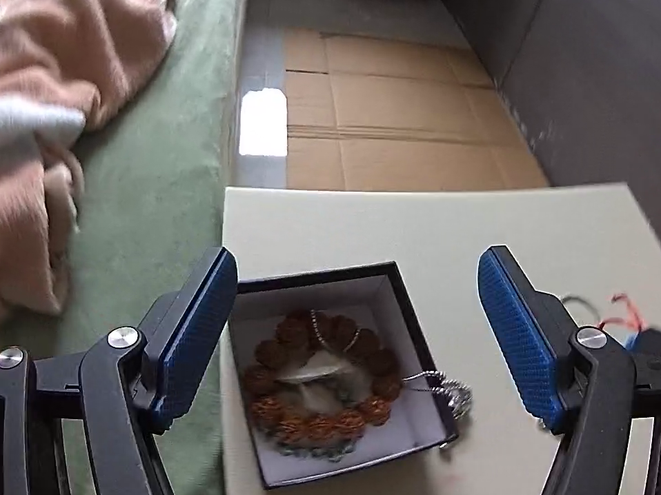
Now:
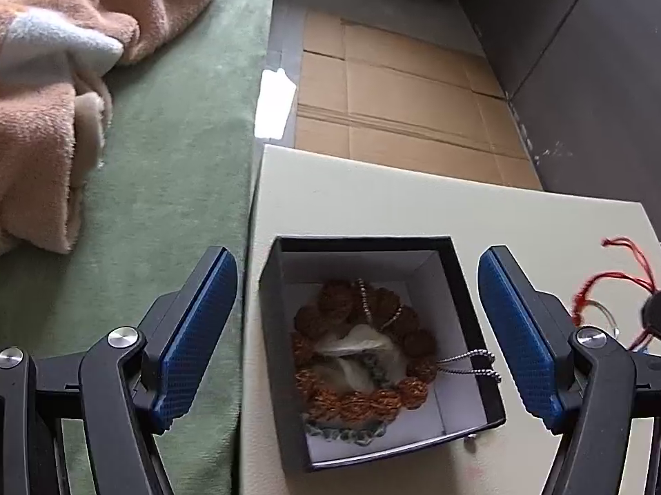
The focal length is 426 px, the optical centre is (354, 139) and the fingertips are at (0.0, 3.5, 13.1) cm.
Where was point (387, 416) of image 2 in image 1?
[352, 434]
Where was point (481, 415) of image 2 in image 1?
[441, 430]
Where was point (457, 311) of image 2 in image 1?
[409, 334]
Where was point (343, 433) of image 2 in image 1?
[313, 452]
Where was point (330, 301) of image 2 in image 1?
[285, 334]
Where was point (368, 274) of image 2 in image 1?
[326, 303]
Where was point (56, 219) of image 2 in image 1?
[43, 286]
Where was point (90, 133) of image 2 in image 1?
[62, 205]
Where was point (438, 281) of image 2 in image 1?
[392, 305]
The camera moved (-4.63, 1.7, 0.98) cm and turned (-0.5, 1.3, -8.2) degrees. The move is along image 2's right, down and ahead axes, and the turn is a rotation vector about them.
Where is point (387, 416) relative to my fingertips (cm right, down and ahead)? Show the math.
Match in image 1: (352, 434)
Lens distortion: too large to triangulate
Depth by eye: about 18.9 cm
Right of the camera: about 1.7 cm
Down from the camera: about 14.5 cm
Offset = (right, down, depth) - fingertips = (1.7, 14.5, 18.9) - (0.0, 3.5, 13.1) = (1.7, 11.0, 5.8) cm
Between the fingers? no
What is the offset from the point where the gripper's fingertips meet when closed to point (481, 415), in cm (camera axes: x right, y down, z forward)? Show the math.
Match in image 1: (441, 430)
Lens distortion: too large to triangulate
Depth by eye: about 18.1 cm
Right of the camera: about 6.6 cm
Down from the camera: about 14.4 cm
Offset = (right, down, depth) - fingertips = (6.6, 14.4, 18.1) - (0.0, 3.5, 13.1) = (6.6, 10.9, 5.0) cm
Between the fingers? no
